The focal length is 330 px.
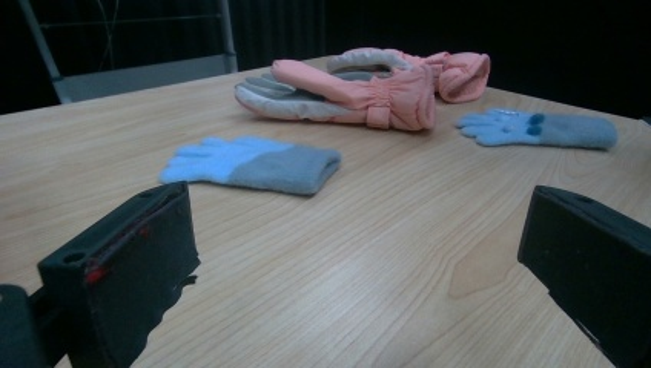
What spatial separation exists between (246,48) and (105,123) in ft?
4.502

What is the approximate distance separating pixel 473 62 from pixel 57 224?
0.430 m

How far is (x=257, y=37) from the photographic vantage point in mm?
1571

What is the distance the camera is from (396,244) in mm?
195

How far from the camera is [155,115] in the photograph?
1.233ft

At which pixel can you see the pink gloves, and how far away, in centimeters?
(360, 92), 32.5 centimeters

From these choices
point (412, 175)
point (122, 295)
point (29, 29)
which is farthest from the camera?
point (29, 29)

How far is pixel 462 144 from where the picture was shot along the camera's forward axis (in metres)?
0.312

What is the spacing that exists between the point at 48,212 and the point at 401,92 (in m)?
0.293

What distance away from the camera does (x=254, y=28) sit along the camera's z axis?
5.078 ft

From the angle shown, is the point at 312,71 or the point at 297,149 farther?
the point at 312,71

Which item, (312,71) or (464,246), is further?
(312,71)

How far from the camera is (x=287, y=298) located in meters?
0.162

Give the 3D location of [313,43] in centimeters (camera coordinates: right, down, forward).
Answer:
(-5.7, -69.1, 163.1)

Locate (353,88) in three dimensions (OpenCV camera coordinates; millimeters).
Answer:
(28, -95, 327)

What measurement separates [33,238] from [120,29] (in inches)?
60.60

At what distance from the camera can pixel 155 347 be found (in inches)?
5.50

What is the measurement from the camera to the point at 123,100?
0.422m
